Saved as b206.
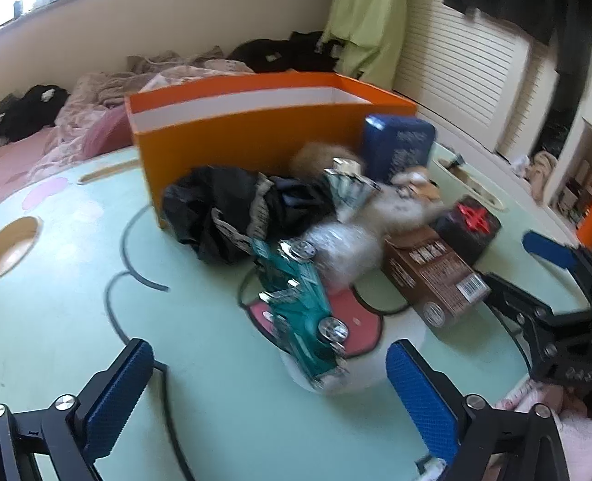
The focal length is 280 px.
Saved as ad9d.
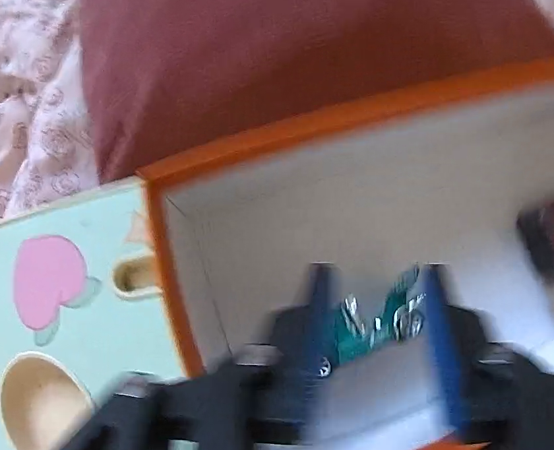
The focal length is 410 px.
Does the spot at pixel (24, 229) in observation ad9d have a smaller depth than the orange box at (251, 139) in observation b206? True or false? false
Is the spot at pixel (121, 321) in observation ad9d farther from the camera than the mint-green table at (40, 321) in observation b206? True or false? true
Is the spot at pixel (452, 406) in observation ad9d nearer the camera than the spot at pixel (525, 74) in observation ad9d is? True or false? true
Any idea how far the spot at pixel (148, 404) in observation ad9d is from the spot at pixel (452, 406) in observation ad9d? about 0.059 m
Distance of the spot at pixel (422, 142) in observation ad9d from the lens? about 0.181 m
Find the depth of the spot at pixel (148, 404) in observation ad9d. about 0.073 m
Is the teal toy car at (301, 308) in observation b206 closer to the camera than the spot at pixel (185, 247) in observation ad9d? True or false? true
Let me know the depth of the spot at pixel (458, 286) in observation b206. about 0.131 m
